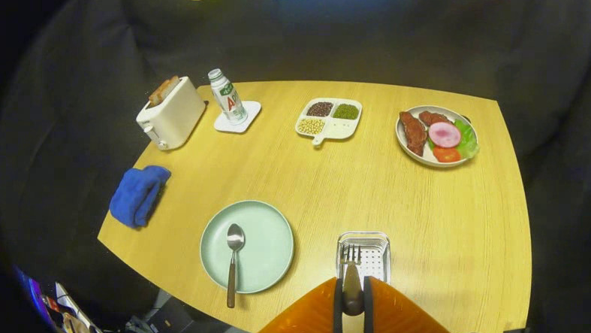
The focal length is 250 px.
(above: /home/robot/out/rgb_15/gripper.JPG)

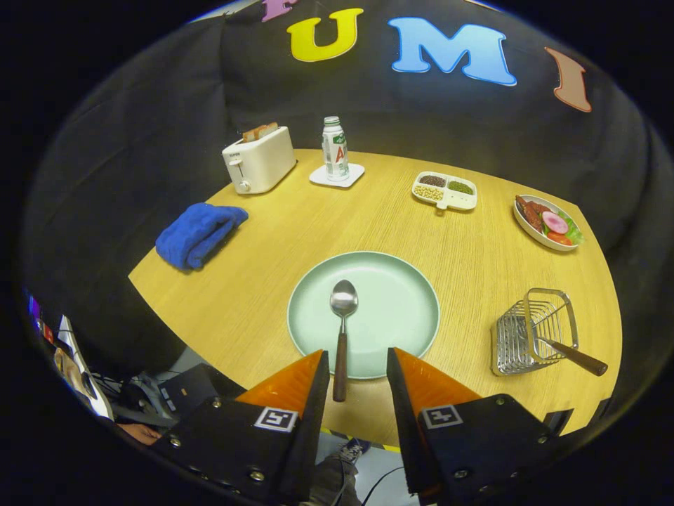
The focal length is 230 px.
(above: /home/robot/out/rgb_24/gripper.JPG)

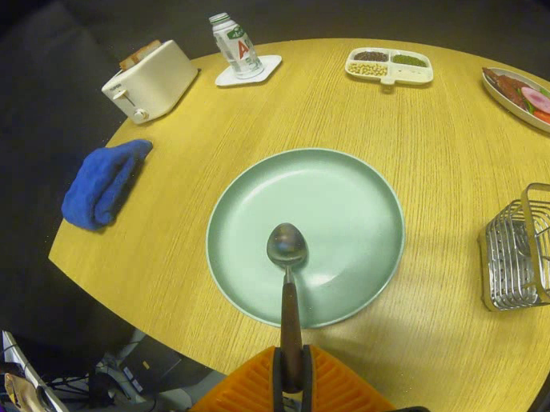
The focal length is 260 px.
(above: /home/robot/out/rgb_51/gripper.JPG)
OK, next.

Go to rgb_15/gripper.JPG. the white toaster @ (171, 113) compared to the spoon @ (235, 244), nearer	The spoon.
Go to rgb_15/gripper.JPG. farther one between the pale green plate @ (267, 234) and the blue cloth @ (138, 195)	The blue cloth.
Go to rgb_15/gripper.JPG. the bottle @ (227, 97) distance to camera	643 mm.
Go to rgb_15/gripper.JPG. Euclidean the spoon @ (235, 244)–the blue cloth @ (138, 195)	323 mm.
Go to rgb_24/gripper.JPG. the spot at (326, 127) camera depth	480 mm.
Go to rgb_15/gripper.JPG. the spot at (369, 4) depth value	489 mm.
